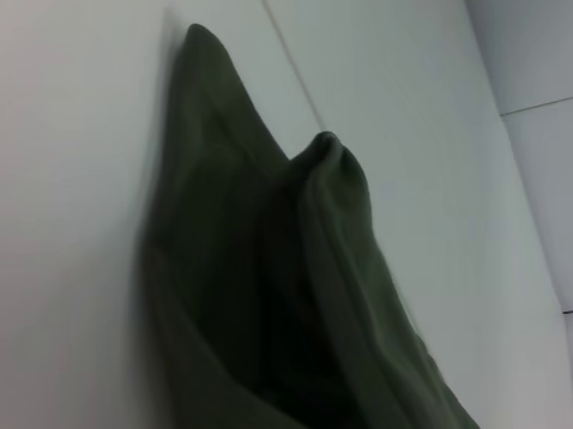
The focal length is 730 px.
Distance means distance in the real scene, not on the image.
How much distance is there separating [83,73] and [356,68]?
0.246m

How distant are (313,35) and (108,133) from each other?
187mm

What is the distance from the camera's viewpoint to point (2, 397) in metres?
0.145

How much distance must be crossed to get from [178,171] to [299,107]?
0.411 ft

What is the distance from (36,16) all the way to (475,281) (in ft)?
1.566

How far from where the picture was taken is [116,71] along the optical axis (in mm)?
202

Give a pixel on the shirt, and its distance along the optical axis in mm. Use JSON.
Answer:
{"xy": [293, 320], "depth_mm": 236}

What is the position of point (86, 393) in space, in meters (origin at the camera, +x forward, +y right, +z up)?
(0.166, -0.045, -0.041)

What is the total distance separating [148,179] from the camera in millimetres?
205

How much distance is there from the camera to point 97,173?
0.185 meters

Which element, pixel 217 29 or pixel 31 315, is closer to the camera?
pixel 31 315

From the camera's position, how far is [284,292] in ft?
0.782

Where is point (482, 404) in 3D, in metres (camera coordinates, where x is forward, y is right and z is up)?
(0.520, 0.137, -0.133)

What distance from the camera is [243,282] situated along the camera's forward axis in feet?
0.761

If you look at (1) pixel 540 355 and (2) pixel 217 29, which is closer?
(2) pixel 217 29

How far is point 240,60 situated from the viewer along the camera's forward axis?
27.6cm

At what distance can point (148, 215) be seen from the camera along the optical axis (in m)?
0.201

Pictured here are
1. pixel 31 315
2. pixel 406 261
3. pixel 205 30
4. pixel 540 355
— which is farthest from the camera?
pixel 540 355
